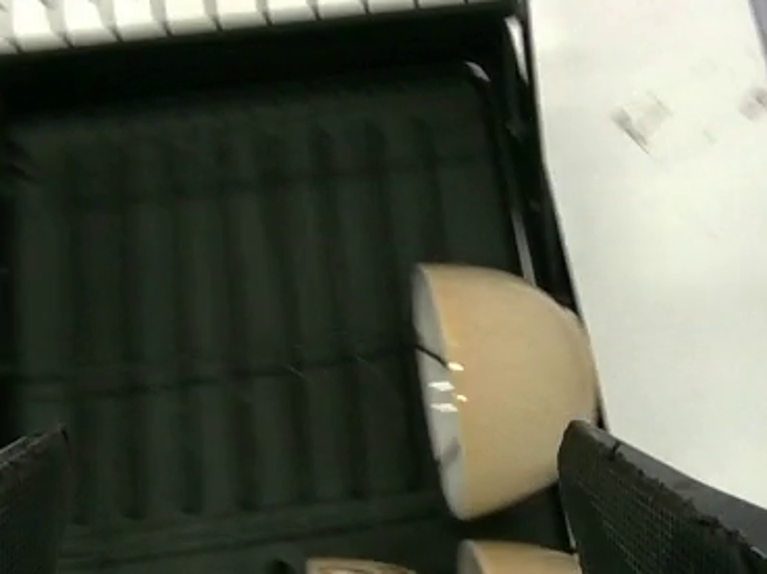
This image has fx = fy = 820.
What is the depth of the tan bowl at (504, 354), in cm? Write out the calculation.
Actual size ≈ 9.6 cm
Opposite edges: (492, 270), (524, 495)
Apparent size = √((524 - 492)² + (495 - 270)²) = 227 px
Depth = focal length × actual size / apparent size = 820 × 9.6 / 227 = 34.7 cm
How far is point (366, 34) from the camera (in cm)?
46.9
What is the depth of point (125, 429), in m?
0.446
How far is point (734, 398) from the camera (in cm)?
46.9
